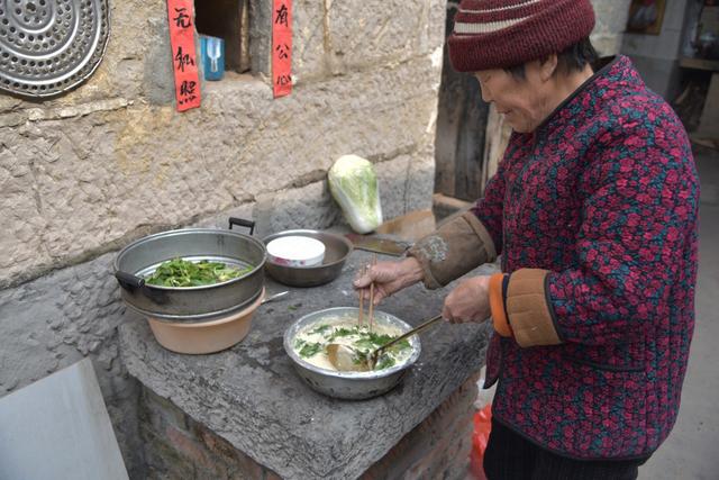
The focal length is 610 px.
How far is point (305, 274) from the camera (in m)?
2.488
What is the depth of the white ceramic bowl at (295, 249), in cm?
252.1
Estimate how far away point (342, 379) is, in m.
1.777
